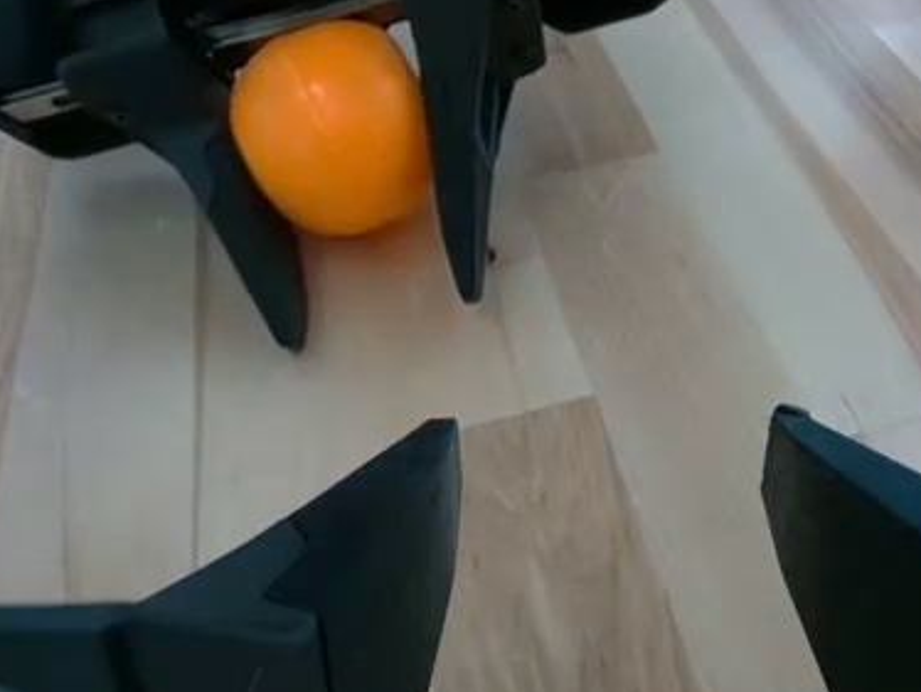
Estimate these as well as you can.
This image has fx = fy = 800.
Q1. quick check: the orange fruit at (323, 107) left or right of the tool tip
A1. left

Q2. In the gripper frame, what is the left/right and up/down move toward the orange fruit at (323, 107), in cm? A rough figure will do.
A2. left: 6 cm and up: 4 cm

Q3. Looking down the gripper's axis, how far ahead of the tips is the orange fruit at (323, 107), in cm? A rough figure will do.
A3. approximately 9 cm

